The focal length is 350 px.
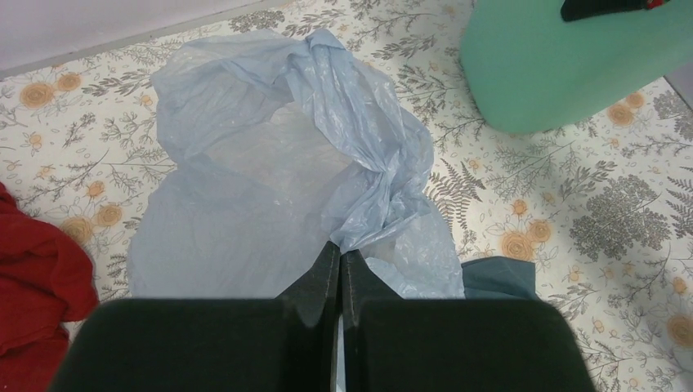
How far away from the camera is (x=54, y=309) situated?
0.362 m

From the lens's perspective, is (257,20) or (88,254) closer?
(88,254)

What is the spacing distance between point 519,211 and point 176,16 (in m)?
0.552

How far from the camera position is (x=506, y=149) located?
0.485 meters

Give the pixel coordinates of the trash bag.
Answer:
[270,162]

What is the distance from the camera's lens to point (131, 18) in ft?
1.575

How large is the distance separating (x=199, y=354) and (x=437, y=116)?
1.637 feet

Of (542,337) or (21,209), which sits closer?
(542,337)

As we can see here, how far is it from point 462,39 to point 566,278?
34.8cm

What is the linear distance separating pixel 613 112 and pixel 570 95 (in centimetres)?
21.8

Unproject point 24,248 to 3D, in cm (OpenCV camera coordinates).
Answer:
(-34.1, 5.1, 36.6)

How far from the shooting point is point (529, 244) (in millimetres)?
445

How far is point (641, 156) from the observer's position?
0.499 m

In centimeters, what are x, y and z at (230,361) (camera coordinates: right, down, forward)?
(-1.0, 1.4, 3.1)

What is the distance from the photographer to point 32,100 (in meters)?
0.452

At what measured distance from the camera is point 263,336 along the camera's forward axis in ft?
0.106

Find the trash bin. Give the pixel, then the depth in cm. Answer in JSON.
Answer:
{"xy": [564, 66], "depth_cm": 33.9}

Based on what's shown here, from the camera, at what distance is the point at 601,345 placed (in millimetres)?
413

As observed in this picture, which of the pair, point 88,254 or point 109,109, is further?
point 109,109
